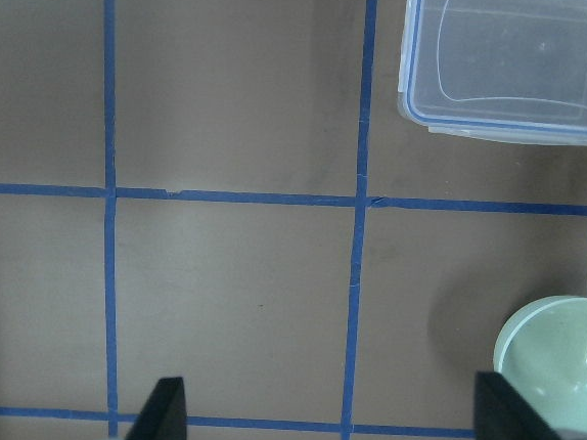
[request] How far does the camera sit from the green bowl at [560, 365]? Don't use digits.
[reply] forty-eight centimetres
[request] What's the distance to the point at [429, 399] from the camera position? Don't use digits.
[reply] fifty centimetres
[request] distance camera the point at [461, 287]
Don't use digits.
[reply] forty-eight centimetres
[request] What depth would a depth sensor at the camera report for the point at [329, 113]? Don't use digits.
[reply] forty-five centimetres
